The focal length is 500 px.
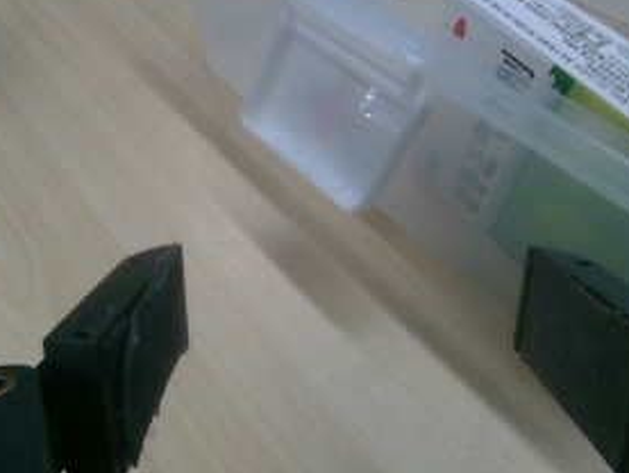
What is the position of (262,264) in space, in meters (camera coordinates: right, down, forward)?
(-0.024, 0.013, 0.224)

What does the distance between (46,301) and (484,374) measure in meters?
0.190

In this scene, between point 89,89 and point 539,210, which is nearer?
point 539,210

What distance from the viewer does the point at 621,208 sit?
0.481 feet

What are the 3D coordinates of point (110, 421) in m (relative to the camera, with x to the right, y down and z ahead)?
(-0.028, 0.025, 0.067)

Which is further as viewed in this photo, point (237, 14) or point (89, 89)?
point (89, 89)

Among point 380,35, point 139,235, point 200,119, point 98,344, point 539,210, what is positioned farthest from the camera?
point 200,119

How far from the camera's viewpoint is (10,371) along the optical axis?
65 millimetres

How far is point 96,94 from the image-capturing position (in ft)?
0.950

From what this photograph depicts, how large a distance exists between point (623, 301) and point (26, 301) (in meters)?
0.227

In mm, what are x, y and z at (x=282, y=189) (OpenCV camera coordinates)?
(-16, -23, 248)

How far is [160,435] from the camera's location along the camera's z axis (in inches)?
7.26

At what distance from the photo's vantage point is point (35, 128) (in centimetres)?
27.6

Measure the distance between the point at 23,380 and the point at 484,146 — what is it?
0.155 m

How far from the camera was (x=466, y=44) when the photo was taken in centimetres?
17.7

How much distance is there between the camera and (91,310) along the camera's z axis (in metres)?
0.072

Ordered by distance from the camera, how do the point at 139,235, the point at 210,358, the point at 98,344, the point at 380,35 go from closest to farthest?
1. the point at 98,344
2. the point at 380,35
3. the point at 210,358
4. the point at 139,235

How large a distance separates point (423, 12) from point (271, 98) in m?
0.185

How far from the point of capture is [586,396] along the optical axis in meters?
0.080

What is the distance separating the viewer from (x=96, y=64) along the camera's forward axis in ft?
1.000

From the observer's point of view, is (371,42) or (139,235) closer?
(371,42)

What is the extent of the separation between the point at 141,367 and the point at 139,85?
25.7cm

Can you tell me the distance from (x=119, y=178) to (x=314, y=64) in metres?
0.133
